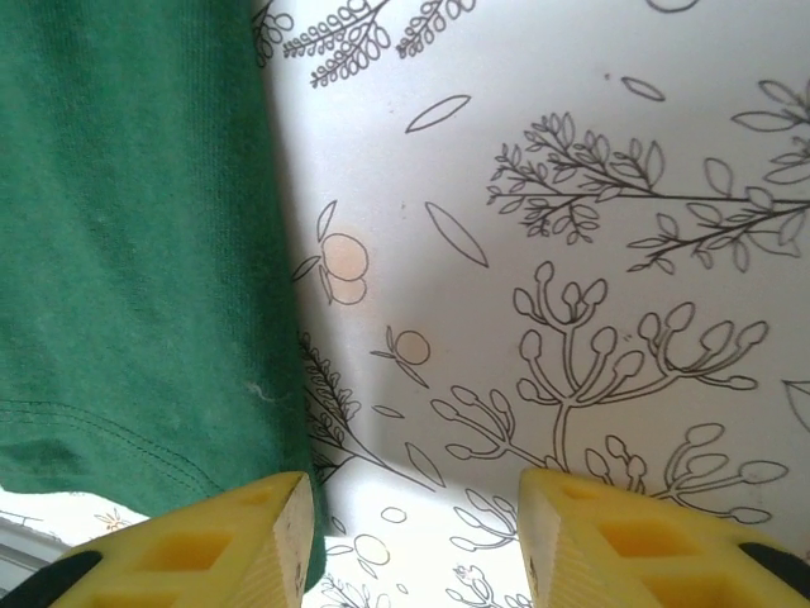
### From the wrist camera's point of view, how high or low is the green cloth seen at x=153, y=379 relative to the gripper's aim? Use a full sentence.
The up/down move of the end effector in its own frame that lines it up with the green cloth is 0.9cm up.

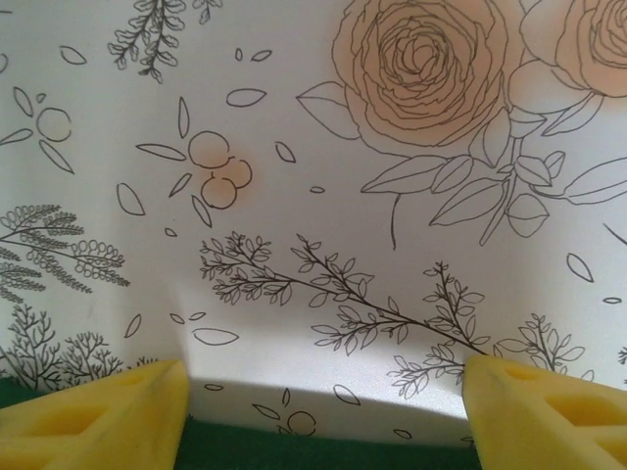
### From the wrist camera's point of view, how high or low is the green cloth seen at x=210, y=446 relative to the gripper's aim? Use a full sentence.
The up/down move of the end effector in its own frame that lines it up with the green cloth is 1.9cm down.

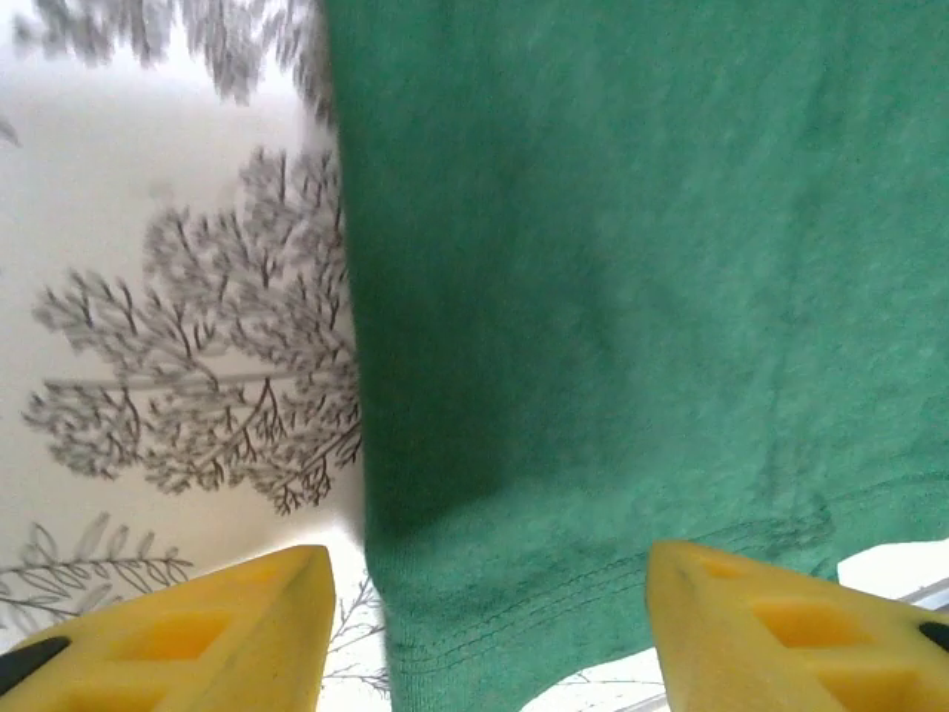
### From the wrist camera's point of view, how high or low is the green cloth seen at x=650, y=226 relative to the gripper's aim? Use a full sentence.
The up/down move of the end effector in its own frame that lines it up with the green cloth is 4.7cm up.

